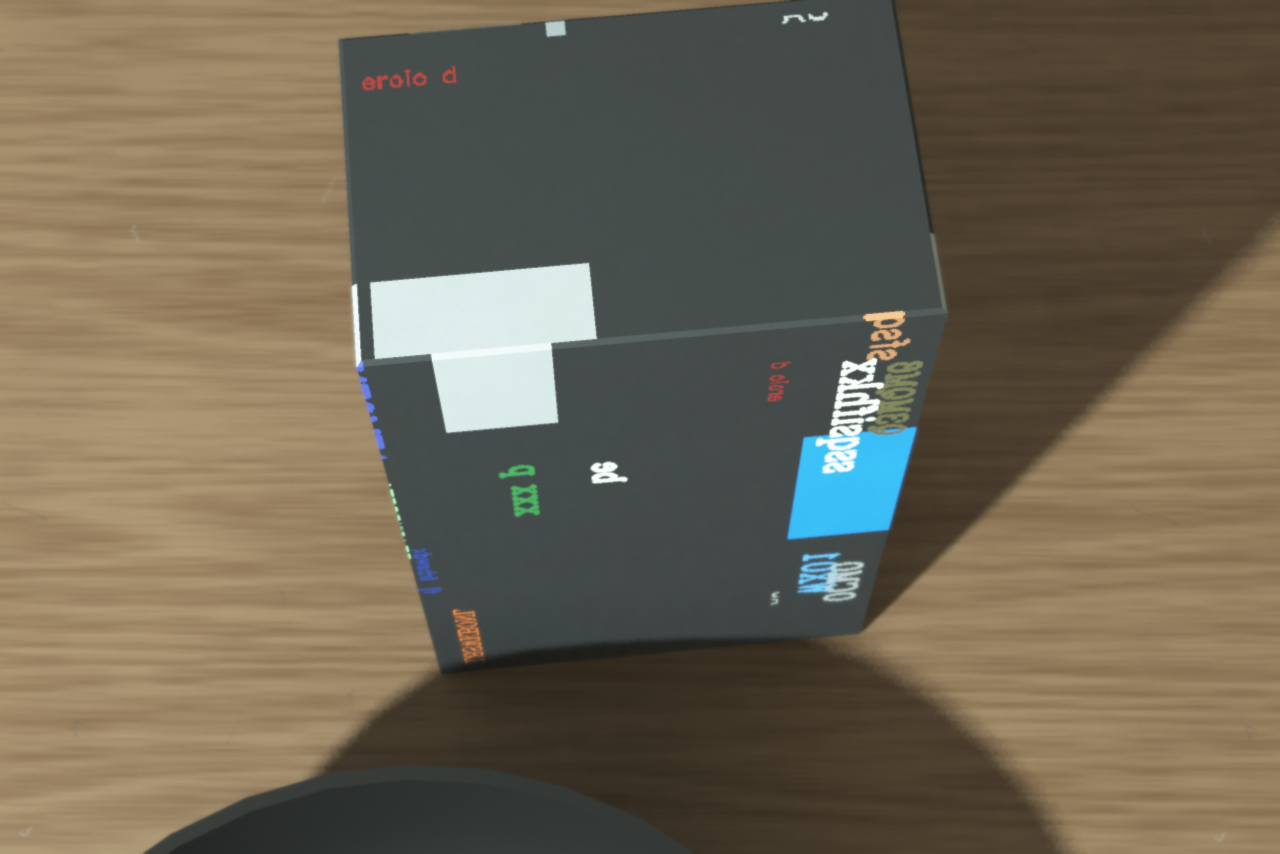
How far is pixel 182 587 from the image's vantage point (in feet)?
1.73

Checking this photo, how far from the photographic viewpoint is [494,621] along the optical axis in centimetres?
48.9

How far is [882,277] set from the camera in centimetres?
37.3

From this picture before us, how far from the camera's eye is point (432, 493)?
1.377 feet

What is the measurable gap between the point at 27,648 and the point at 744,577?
6.54 inches

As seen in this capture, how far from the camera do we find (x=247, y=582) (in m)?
0.53

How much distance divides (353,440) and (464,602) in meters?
0.08

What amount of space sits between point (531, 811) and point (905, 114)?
0.16 metres

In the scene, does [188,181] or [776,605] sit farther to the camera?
[188,181]

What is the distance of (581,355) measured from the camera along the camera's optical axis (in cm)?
37.2

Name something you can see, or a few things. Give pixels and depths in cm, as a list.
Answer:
- box (641, 321): 37.0 cm

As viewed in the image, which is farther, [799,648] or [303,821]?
[799,648]

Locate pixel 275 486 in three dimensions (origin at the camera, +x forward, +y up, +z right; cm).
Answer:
(53.8, -1.4, -8.4)

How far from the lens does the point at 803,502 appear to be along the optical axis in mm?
443

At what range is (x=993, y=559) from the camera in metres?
0.53

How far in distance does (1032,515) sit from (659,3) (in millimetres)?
163

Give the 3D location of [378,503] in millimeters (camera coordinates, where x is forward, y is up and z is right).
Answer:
(536, -18, -60)

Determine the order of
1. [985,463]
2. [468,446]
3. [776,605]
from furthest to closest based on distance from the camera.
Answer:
[985,463], [776,605], [468,446]
